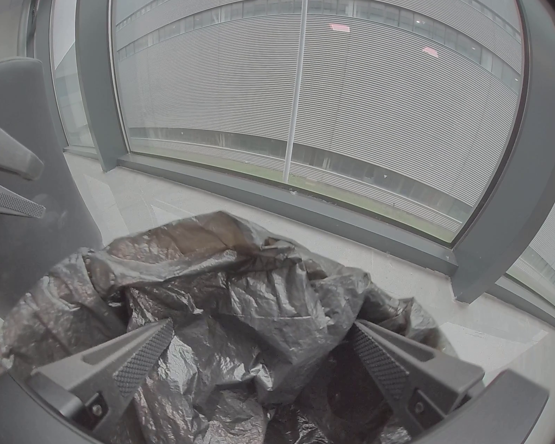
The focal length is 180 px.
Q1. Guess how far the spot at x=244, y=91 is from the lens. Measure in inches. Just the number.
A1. 17.1

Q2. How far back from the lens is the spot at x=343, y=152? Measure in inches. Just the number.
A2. 17.5

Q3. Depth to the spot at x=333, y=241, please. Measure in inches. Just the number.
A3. 17.7

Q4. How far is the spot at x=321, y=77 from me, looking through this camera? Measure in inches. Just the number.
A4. 14.2

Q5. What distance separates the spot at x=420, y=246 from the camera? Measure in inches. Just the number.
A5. 16.4

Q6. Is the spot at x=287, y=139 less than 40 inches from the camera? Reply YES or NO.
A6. YES

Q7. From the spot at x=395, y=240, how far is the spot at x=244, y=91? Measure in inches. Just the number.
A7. 22.0

